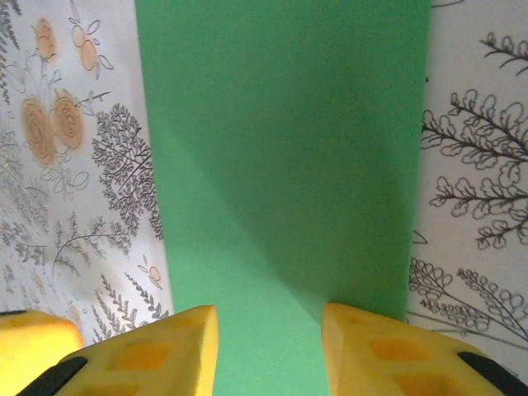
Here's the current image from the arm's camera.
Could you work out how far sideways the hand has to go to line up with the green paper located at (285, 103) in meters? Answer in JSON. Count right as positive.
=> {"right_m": 0.004}
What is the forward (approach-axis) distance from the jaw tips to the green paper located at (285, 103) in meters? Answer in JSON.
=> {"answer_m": 0.024}
